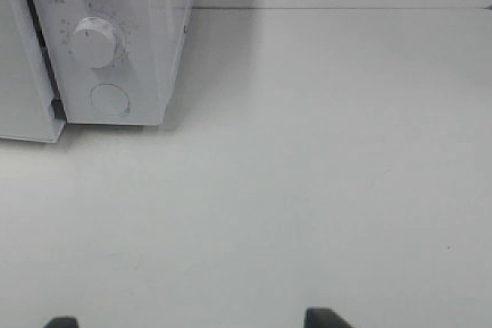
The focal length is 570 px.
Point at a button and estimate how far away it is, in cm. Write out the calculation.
Position in the image: (110, 101)
Opposite edges: (90, 100), (128, 100)
Size in pixels = 128 - 90 = 38 px
Real size ≈ 3.4 cm
Distance = focal length * real size / size in pixels = 570 * 3.4 / 38 = 51.0 cm
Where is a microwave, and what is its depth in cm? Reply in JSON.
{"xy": [117, 32], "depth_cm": 44.7}
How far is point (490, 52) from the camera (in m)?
0.60
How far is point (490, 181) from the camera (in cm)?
47.9
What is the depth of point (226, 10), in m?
0.68
